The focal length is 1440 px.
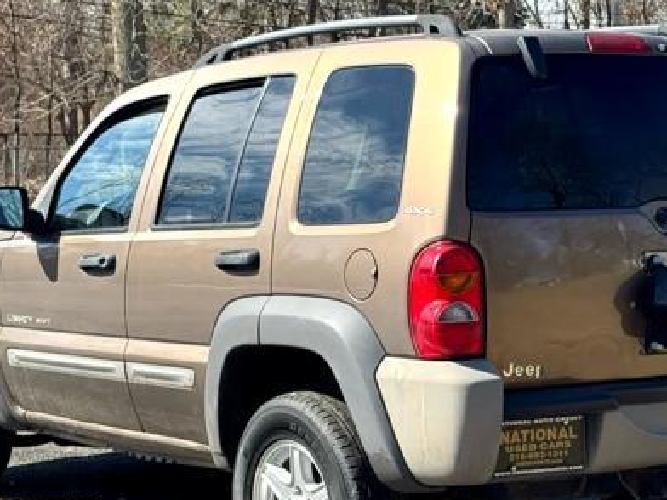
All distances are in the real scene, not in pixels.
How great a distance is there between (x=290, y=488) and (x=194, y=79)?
6.11ft

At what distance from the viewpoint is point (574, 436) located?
4667 millimetres

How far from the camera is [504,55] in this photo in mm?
4914

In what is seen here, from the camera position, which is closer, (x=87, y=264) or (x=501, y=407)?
(x=501, y=407)

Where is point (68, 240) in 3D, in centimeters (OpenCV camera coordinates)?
(-116, -4, 636)

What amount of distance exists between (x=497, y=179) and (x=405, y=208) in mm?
319

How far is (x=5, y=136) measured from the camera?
4172 cm

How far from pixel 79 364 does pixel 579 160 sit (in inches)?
95.9

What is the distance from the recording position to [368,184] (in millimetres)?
4971

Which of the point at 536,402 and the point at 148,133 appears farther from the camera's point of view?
the point at 148,133

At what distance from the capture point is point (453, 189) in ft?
15.2

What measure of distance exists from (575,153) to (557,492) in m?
1.15

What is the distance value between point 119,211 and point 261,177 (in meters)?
0.98

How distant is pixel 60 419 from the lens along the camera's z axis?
21.1 feet

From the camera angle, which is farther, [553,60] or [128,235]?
[128,235]

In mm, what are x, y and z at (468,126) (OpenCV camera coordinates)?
(446, -406, 4743)

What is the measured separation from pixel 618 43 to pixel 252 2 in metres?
34.8

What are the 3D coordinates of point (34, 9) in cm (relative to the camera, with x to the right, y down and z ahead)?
(-861, -695, 4199)

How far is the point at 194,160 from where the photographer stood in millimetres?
5876

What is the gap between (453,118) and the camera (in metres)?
4.74

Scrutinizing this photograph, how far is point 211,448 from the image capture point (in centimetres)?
551
